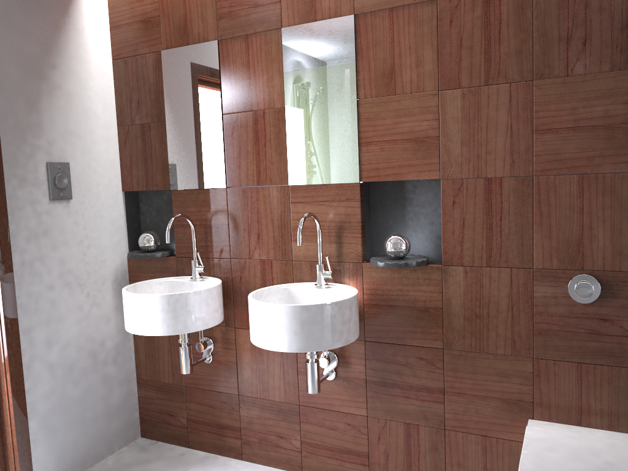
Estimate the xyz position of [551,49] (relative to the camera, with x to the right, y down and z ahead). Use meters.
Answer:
(0.78, -0.61, 1.78)

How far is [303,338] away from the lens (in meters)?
1.86

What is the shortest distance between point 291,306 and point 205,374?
939mm

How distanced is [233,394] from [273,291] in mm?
634

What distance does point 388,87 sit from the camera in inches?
80.3

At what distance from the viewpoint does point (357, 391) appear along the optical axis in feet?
7.33

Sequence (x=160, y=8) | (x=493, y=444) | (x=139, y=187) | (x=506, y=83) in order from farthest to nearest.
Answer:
(x=139, y=187)
(x=160, y=8)
(x=493, y=444)
(x=506, y=83)

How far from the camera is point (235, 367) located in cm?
249

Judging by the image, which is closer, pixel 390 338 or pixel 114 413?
pixel 390 338

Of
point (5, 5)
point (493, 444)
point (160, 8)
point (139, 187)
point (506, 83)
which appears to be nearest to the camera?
point (506, 83)

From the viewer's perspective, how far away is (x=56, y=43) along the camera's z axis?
235 centimetres

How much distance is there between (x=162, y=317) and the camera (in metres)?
2.14

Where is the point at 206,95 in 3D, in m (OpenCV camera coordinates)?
(-0.47, -0.62, 2.40)

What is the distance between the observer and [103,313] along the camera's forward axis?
2.60m

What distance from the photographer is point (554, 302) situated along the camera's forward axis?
1.86 meters

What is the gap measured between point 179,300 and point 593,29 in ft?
5.70

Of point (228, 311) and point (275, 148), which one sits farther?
point (228, 311)

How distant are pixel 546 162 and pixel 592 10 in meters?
0.49

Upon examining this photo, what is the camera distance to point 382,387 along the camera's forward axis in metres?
2.18

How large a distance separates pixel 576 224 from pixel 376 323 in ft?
2.68

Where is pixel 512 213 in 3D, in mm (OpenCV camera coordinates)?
(690, -78, 1891)

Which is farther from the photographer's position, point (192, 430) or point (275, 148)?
point (192, 430)

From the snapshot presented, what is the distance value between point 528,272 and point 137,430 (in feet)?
6.82
